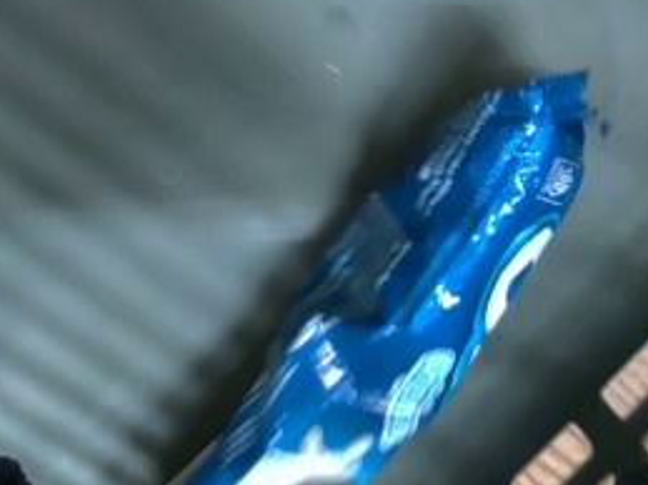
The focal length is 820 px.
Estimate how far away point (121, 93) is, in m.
0.216
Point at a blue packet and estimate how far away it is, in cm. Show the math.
Location: (411, 288)
Opposite edges: (286, 333), (422, 427)
Apparent span = sqrt((422 - 286)**2 + (427 - 333)**2) = 165 px
True span ~ 3.8 cm
Distance from the camera = focal length * true span / apparent span = 820 * 3.8 / 165 = 18.9 cm
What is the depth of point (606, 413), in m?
0.214
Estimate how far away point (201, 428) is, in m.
0.244
